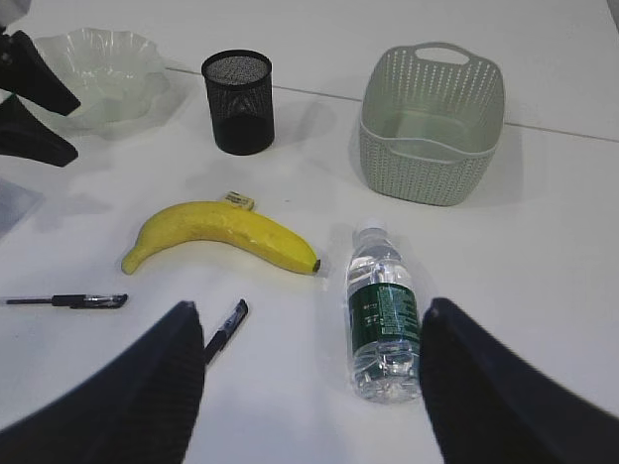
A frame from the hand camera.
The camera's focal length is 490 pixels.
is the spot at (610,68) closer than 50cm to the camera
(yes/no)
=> No
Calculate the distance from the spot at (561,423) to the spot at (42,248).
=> My estimate is 0.550m.
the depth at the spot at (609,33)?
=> It's 0.846m away.
